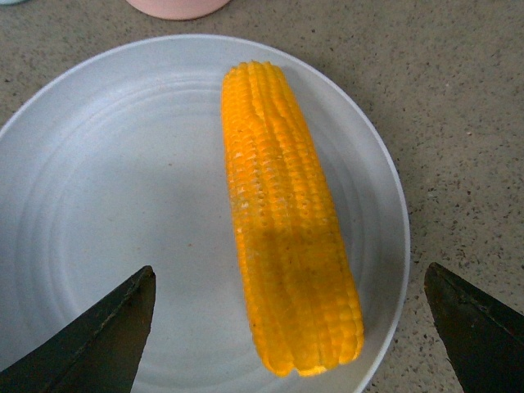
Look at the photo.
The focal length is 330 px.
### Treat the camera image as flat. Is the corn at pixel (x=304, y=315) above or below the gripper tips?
Below

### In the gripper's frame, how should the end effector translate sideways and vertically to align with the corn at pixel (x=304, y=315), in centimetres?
Right by 0.9 cm / down by 3.3 cm

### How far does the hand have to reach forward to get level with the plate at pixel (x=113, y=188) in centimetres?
Approximately 8.9 cm

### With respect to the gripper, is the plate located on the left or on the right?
Left

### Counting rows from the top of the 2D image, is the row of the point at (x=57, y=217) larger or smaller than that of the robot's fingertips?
Smaller

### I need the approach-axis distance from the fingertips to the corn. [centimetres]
Approximately 1.2 cm

